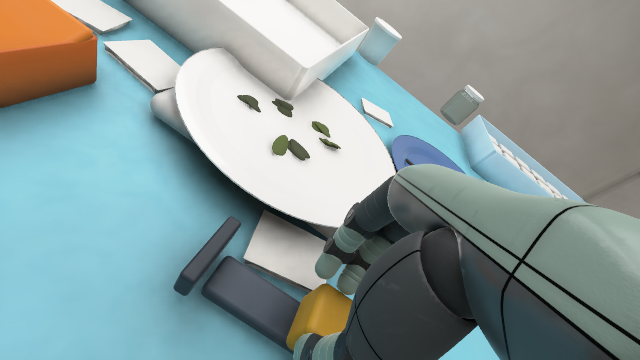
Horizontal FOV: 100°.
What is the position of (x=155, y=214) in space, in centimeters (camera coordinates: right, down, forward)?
(-13.8, 2.9, 22.9)

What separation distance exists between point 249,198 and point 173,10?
0.29 meters

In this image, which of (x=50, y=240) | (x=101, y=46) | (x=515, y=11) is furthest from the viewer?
(x=515, y=11)

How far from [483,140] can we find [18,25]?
0.93 metres

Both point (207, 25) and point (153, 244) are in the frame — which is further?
point (207, 25)

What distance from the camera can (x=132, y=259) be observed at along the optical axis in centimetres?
20.0

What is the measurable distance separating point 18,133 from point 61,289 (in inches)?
5.28

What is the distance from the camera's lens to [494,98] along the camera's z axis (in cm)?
215.3

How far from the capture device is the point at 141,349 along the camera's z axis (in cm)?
17.2

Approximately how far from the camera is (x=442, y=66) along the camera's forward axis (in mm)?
2141

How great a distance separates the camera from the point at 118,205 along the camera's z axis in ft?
0.71

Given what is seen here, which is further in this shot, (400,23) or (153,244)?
(400,23)

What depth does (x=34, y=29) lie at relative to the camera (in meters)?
0.22

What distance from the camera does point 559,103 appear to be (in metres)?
2.04

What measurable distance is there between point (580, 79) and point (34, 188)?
2.78 metres

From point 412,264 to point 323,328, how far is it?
130 mm

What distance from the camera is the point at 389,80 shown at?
899 mm

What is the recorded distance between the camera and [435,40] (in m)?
2.06

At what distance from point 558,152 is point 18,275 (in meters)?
2.98

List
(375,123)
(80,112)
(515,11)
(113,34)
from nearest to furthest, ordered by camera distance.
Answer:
1. (80,112)
2. (113,34)
3. (375,123)
4. (515,11)

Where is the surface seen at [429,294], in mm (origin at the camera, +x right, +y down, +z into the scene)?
(33, 34, 82)

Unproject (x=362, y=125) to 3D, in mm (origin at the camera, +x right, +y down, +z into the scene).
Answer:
(73, -94, 470)

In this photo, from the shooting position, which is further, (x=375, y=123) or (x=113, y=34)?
(x=375, y=123)
